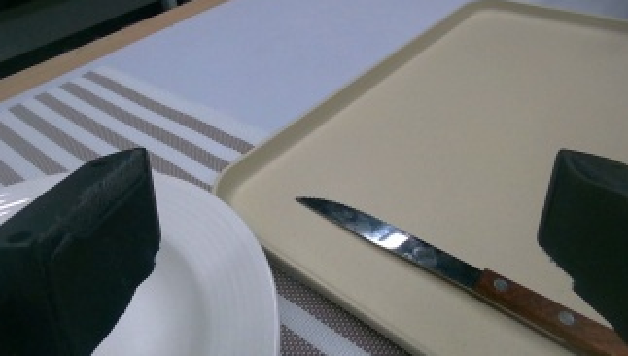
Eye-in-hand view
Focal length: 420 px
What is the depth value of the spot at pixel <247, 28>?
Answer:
It's about 46.4 cm away.
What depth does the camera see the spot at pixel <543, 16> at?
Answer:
It's roughly 41.4 cm from the lens.
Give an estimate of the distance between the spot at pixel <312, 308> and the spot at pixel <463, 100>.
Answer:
About 20.6 cm apart.
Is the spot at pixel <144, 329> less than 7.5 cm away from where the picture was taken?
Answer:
Nope.
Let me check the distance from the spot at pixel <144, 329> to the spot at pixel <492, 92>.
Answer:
That's roughly 28.7 cm.
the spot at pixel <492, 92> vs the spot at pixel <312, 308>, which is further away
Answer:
Probably the spot at pixel <492, 92>.
